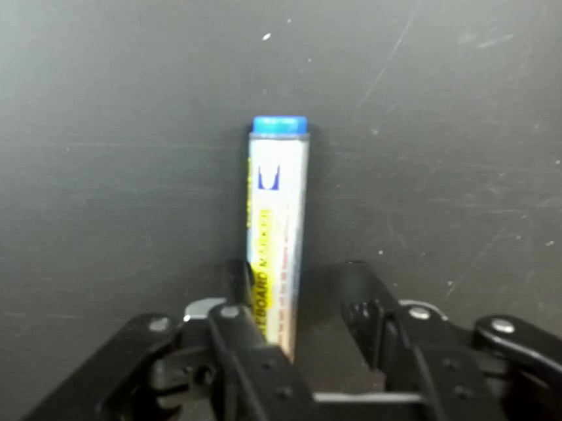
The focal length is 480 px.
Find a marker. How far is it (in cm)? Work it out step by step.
Position in the image: (275, 197)
Edges: (246, 234), (302, 237)
Apparent span = sqrt((302 - 246)^2 + (237 - 234)^2) = 56 px
Physical span ≈ 1.8 cm
Distance from the camera = focal length * physical span / apparent span = 480 * 1.8 / 56 = 15.4 cm
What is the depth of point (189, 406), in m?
0.191
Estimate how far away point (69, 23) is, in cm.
15.3
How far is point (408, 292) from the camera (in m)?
0.178
